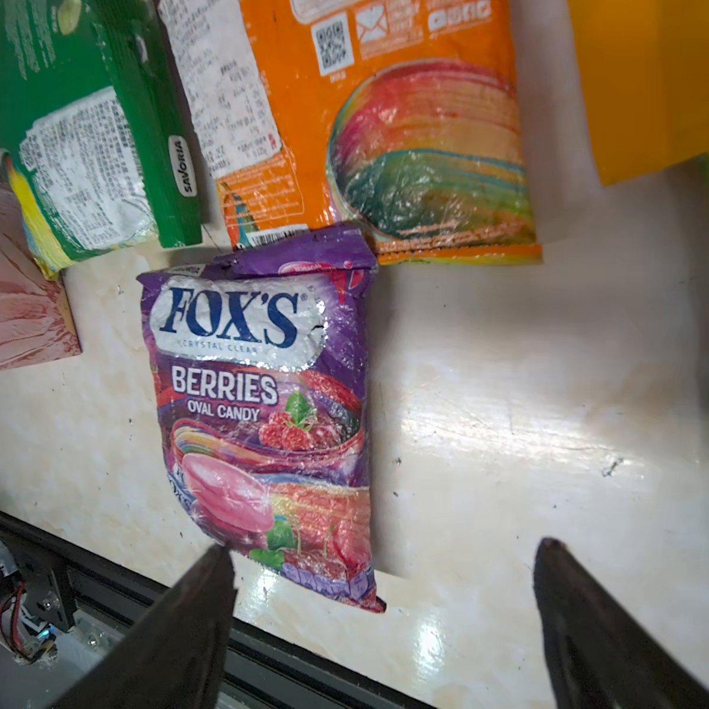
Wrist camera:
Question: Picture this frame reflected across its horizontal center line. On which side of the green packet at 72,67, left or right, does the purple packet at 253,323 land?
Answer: right

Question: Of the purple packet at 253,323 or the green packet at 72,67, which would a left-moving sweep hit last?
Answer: the green packet

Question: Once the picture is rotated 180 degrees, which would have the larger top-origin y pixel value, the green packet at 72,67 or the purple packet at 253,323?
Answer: the green packet

